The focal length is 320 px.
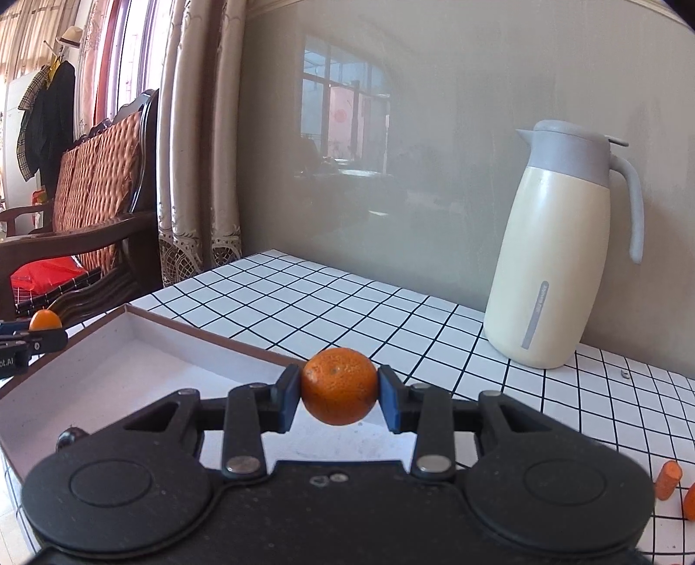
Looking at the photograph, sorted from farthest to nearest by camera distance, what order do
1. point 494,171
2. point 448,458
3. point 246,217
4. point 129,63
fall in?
point 129,63
point 246,217
point 494,171
point 448,458

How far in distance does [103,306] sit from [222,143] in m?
0.484

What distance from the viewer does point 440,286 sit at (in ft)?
1.636

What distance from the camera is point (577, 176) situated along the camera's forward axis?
0.796 ft

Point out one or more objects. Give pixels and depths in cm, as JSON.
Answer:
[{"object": "cream thermos jug", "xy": [560, 261], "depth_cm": 27.2}, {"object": "tiled table", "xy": [348, 304], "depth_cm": 44.7}, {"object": "rough-skinned mandarin", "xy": [339, 386], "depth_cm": 12.3}]

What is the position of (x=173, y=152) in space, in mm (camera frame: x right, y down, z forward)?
(-330, -284, 537)

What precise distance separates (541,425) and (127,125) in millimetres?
1029

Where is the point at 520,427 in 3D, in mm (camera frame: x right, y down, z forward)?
(49, 36, 73)

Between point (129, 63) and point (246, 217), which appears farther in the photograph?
point (129, 63)

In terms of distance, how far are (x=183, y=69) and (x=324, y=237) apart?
0.457 meters

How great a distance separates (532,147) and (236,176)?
600 mm

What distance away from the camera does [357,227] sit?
0.551 m

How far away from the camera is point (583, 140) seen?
0.743 feet

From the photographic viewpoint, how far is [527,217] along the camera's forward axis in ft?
0.960

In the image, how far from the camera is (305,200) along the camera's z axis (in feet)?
1.948

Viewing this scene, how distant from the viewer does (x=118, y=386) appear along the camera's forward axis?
0.253 meters

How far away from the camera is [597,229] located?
251mm

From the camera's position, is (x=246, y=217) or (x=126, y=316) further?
(x=246, y=217)
